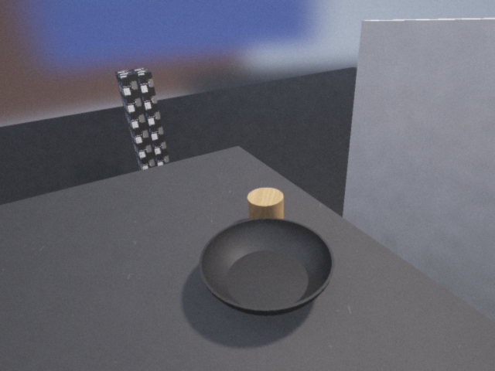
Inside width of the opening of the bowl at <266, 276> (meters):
0.137
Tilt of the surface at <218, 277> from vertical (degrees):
46
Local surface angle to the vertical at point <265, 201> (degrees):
90
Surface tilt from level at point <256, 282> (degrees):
0
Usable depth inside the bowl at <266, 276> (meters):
0.031
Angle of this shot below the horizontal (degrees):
29
